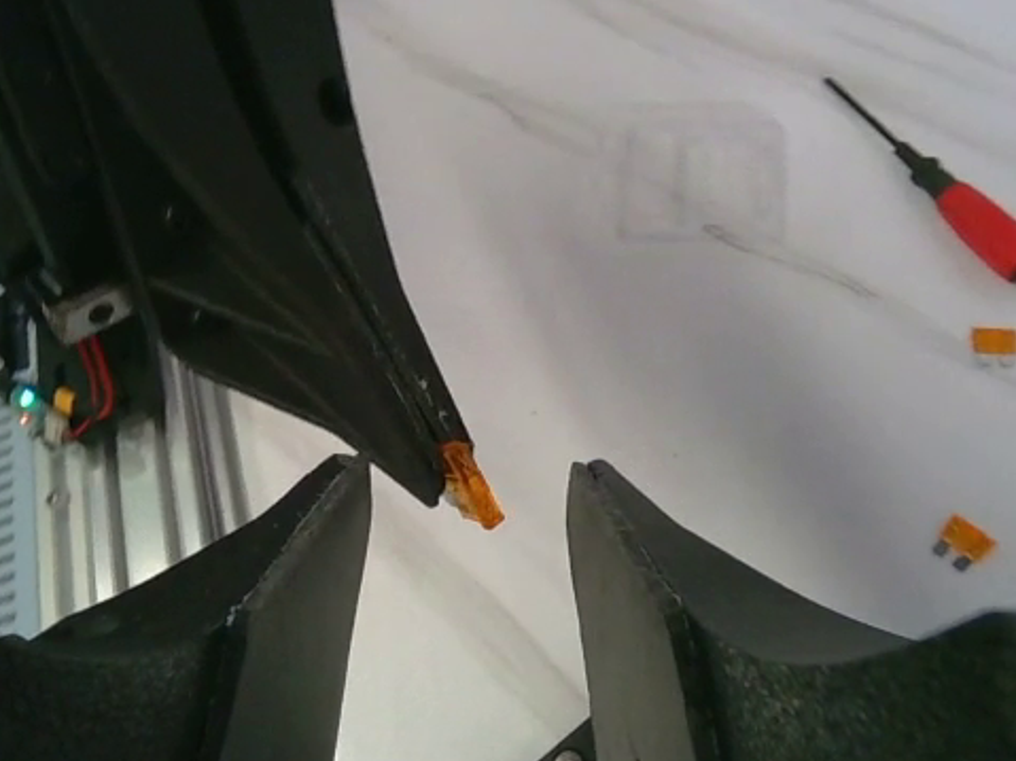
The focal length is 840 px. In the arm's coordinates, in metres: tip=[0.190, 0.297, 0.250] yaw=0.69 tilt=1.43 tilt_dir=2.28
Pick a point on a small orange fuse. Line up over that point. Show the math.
Small orange fuse: at (465, 484)
Spot straight below the gripper: (568, 706)
Gap right in the picture ≈ -0.002 m
Gap up in the picture ≈ 0.008 m
Picture right, in the arm's axes = (cos(yaw), sin(yaw)) = (cos(0.69), sin(0.69)) = (0.771, 0.637)
Picture up, in the arm's axes = (-sin(yaw), cos(yaw)) = (-0.637, 0.771)
Move = gap right * picture right + gap up * picture up = -0.002 * (0.771, 0.637) + 0.008 * (-0.637, 0.771) = (-0.007, 0.005) m
Target = tip + move = (0.190, 0.297) + (-0.007, 0.005) = (0.183, 0.302) m
Distance to move = sqrt((-0.007)^2 + 0.005^2) = 0.009 m
Lined up before the move (within 0.02 m)? 0.009 < 0.02, so yes
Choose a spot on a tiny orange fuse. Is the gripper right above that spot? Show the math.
Tiny orange fuse: at (959, 537)
Spot straight below the gripper: (568, 706)
Gap right in the picture ≈ 0.168 m
Gap up in the picture ≈ 0.060 m
Picture right, in the arm's axes = (cos(yaw), sin(yaw)) = (cos(0.69), sin(0.69)) = (0.771, 0.637)
Picture up, in the arm's axes = (-sin(yaw), cos(yaw)) = (-0.637, 0.771)
Move = gap right * picture right + gap up * picture up = 0.168 * (0.771, 0.637) + 0.060 * (-0.637, 0.771) = (0.091, 0.153) m
Target = tip + move = (0.190, 0.297) + (0.091, 0.153) = (0.281, 0.450) m
Distance to move = sqrt(0.091^2 + 0.153^2) = 0.178 m
Lined up (within 0.02 m)? 0.178 >= 0.02, so no
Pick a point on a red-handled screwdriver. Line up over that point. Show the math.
Red-handled screwdriver: at (983, 225)
Spot straight below the gripper: (568, 706)
Gap right in the picture ≈ 0.213 m
Gap up in the picture ≈ 0.204 m
Picture right, in the arm's axes = (cos(yaw), sin(yaw)) = (cos(0.69), sin(0.69)) = (0.771, 0.637)
Picture up, in the arm's axes = (-sin(yaw), cos(yaw)) = (-0.637, 0.771)
Move = gap right * picture right + gap up * picture up = 0.213 * (0.771, 0.637) + 0.204 * (-0.637, 0.771) = (0.034, 0.293) m
Target = tip + move = (0.190, 0.297) + (0.034, 0.293) = (0.224, 0.590) m
Distance to move = sqrt(0.034^2 + 0.293^2) = 0.295 m
Lined up before the move (within 0.02 m)? 0.295 >= 0.02, so no
